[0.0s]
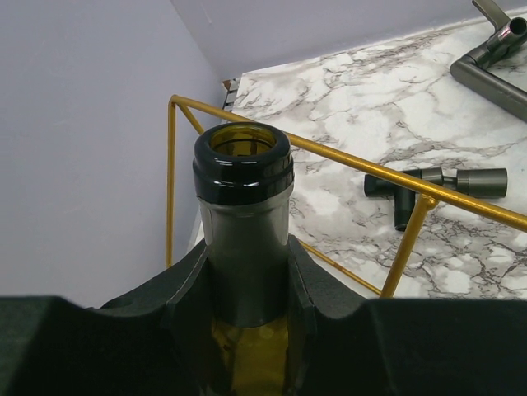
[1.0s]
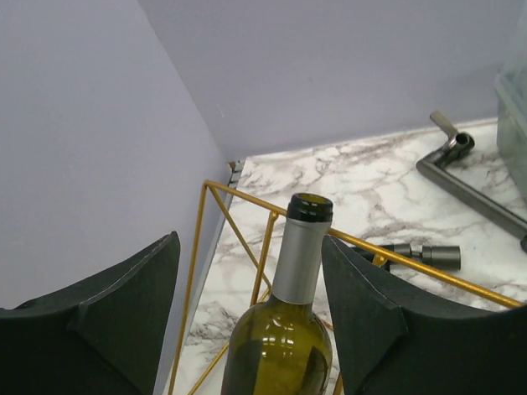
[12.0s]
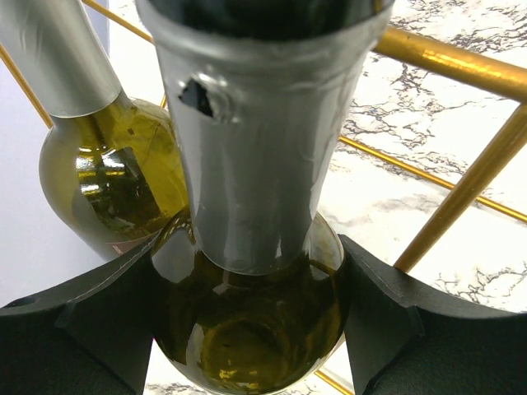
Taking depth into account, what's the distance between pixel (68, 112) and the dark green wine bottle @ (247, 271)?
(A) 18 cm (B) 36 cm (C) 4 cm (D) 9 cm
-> D
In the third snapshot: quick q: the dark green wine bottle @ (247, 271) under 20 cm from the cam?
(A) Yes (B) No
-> A
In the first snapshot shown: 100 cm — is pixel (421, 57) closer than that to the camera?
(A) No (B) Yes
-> B
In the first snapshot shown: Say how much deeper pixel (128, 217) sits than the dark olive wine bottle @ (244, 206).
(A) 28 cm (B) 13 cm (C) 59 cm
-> A
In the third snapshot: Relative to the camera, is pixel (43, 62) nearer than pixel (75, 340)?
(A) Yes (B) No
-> B
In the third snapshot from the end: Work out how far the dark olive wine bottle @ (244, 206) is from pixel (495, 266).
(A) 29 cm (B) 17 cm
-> A
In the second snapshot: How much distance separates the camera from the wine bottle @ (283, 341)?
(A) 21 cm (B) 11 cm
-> A
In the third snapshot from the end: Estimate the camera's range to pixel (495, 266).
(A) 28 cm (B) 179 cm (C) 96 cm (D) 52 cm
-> A
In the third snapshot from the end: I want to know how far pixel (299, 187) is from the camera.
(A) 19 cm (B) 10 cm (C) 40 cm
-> C
